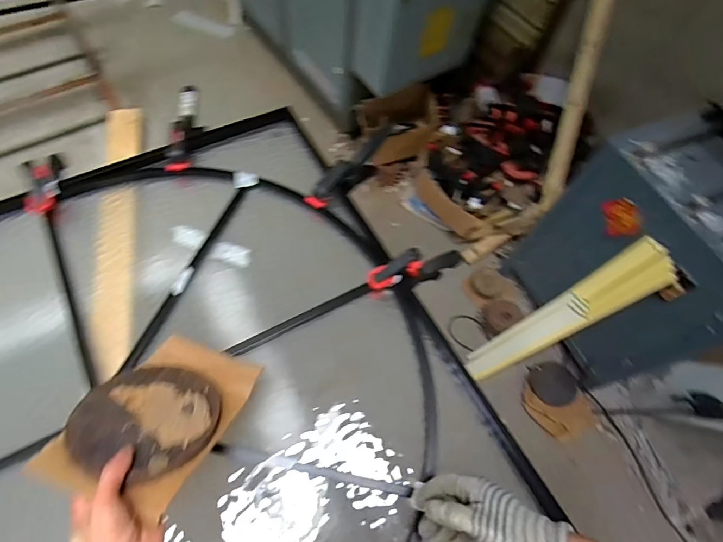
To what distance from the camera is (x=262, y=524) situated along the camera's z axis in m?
0.491

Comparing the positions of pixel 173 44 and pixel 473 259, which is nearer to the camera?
pixel 473 259

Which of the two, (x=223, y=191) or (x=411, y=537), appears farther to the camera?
(x=223, y=191)

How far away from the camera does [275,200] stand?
697mm

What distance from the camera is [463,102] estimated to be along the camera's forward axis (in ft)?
6.098

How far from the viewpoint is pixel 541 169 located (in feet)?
5.777

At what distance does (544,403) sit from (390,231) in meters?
0.839

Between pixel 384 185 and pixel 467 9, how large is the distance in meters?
0.699

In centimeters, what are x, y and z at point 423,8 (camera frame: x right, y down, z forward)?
(18.8, -81.4, 126.9)

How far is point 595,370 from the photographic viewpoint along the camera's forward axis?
130.9 centimetres

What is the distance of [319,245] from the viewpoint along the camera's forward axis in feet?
2.198

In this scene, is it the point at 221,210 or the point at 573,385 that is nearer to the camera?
the point at 221,210

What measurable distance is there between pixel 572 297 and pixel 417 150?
866mm

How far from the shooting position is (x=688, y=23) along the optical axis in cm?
121.5

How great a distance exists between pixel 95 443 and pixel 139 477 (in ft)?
0.206

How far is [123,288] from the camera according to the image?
0.615 metres

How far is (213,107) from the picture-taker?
202.0 cm

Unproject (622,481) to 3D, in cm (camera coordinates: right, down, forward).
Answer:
(80.7, 65.4, 130.7)

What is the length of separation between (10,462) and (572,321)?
3.939ft

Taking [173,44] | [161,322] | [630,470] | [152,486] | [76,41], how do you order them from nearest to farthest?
[152,486], [161,322], [630,470], [76,41], [173,44]

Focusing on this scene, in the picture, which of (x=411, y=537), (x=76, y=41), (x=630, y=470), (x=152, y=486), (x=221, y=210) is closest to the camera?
(x=152, y=486)

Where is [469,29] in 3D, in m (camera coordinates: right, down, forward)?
(0.378, -0.858, 1.461)

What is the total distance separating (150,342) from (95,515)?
0.247 m
